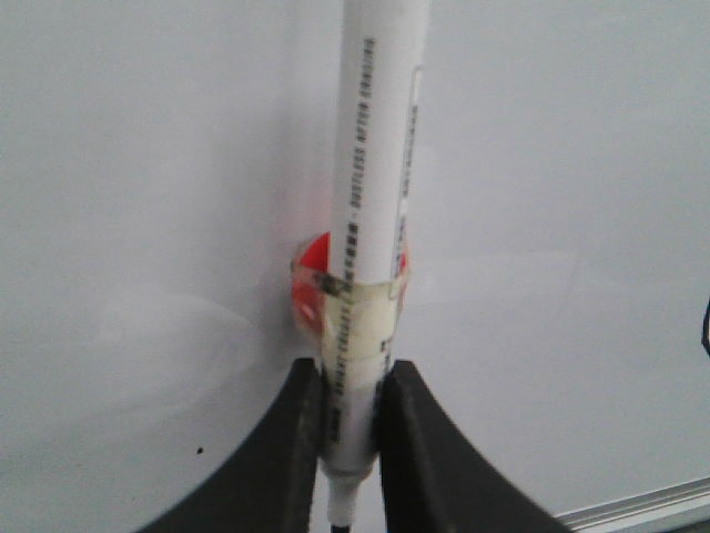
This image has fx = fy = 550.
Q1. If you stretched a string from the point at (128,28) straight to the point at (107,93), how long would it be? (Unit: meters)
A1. The actual distance between the point at (128,28) and the point at (107,93) is close to 0.015 m.

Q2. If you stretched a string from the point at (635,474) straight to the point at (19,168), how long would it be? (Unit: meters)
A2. The actual distance between the point at (635,474) and the point at (19,168) is close to 0.254 m.

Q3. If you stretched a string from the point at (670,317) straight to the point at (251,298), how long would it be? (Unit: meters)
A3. The actual distance between the point at (670,317) and the point at (251,298) is close to 0.159 m.

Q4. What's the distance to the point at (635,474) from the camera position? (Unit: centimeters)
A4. In this image, the depth of the point at (635,474) is roughly 23.8 cm.

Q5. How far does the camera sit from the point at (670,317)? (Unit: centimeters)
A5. From where the picture was taken, the point at (670,317) is about 20.9 cm away.

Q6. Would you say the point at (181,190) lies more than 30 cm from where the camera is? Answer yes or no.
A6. No.

